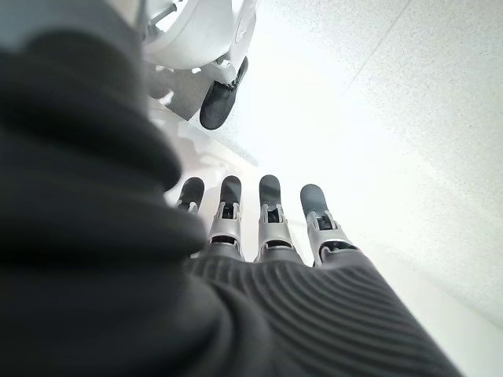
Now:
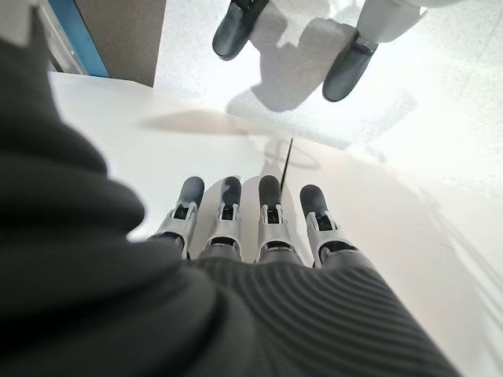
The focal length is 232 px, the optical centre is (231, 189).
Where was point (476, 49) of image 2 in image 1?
[341, 96]
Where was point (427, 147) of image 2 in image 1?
[289, 167]
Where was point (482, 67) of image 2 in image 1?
[341, 112]
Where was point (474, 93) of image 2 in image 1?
[331, 132]
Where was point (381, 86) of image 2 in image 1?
[265, 103]
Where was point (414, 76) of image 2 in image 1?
[291, 103]
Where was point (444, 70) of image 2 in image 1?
[314, 106]
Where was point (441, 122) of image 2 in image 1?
[303, 148]
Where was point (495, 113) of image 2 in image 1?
[343, 153]
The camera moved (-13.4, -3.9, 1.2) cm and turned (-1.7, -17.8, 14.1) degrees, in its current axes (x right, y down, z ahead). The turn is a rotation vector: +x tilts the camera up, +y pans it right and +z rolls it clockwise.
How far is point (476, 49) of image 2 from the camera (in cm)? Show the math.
Same point in image 1: (341, 96)
Lens distortion: too large to triangulate
Depth ≈ 45.5 cm
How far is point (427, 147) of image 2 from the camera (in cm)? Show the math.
Same point in image 1: (289, 167)
Lens distortion: small
With the camera's turn undone = (289, 167) rotated by (1.7, 17.8, -14.1) degrees = (365, 131)
Parallax in x = 365 - 427 = -62 px
Pixels from centre = 365 - 231 = 134 px
Depth = (focal length * move right - pixels from centre * move ahead) / parallax = (232 * (-13.4) - 134 * 1.2) / (-62) = (-3108.8 - 160.8) / (-62) = -3269.6 / (-62) = 52.7 cm
